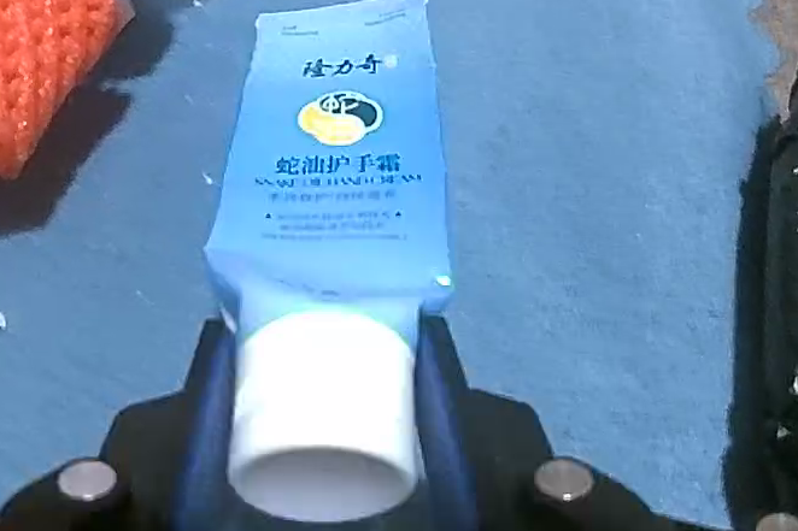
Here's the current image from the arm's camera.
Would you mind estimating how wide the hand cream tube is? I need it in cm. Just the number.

4.4

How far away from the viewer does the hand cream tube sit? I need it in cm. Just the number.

14.1

